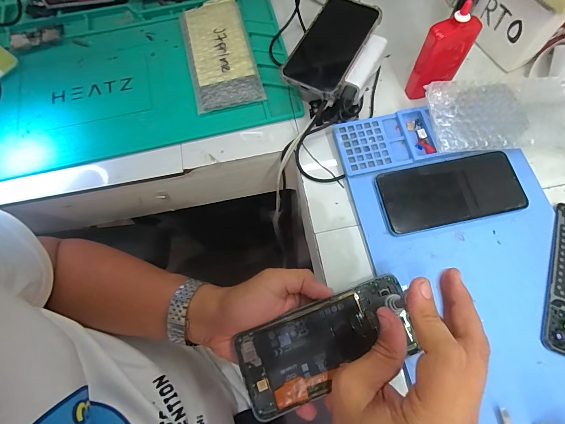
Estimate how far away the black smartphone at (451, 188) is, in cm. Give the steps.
Edges: (382, 207), (518, 178)
Real span across the line of sight ≈ 16.0 cm
Span in pixels = √((518 − 382)² + (207 − 178)²) = 139 px
Focal length ≈ 320 px
Depth = focal length × real span / span in pixels = 320 × 16.0 / 139 = 36.8 cm
